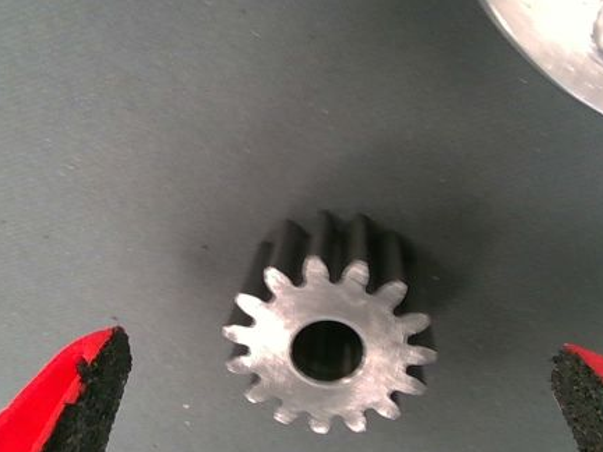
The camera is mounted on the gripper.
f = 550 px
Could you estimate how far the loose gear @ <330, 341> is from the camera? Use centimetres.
11.6
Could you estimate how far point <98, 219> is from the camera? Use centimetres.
12.7
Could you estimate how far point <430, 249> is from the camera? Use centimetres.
12.3
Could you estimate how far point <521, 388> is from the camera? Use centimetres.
13.5
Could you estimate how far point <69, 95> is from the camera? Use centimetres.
11.7
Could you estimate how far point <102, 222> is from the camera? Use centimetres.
12.7
